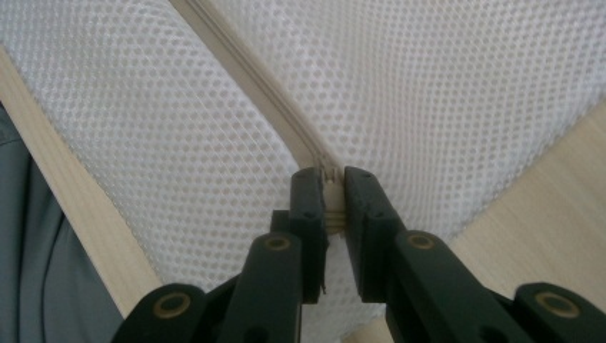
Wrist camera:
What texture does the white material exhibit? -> The white material has a mesh texture with many small holes.
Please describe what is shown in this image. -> A black gripper is positioned at the zipper of a white mesh item that lies on a light wooden surface, with dark grey fabric visible at the left edge.
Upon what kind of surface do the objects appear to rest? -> A light wood-toned surface.
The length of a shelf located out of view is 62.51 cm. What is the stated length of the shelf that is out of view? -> The stated length of the shelf is 62.51 cm.
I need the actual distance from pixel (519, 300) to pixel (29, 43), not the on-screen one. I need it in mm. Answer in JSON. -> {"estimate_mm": 190}
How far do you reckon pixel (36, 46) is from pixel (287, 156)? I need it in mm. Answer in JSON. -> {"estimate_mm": 122}
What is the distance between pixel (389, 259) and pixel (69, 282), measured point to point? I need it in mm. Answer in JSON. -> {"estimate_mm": 217}
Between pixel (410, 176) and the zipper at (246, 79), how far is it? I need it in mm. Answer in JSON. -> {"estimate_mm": 72}
